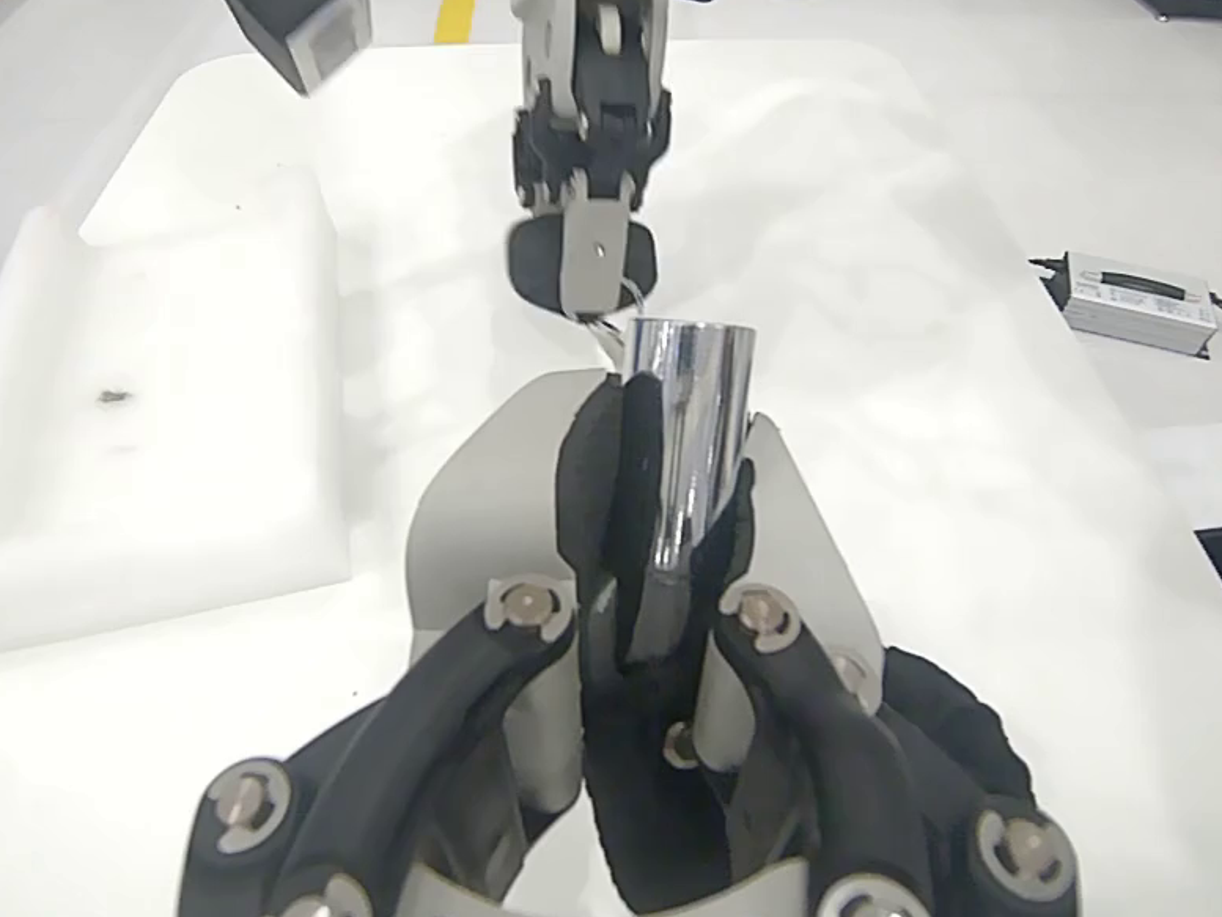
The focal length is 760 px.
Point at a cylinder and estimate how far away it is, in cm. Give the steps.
Location: (686, 376)
Endpoints: (655, 657), (693, 323)
Size in pixels = √((693 − 655)² + (657 − 323)²) = 336 px
Physical size ≈ 4.8 cm
Distance from the camera = focal length × physical size / size in pixels = 760 × 4.8 / 336 = 10.9 cm
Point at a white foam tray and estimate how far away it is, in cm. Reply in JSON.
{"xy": [140, 439], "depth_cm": 35.2}
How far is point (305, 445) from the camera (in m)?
0.310
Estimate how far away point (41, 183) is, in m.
1.669
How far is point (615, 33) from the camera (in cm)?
24.5
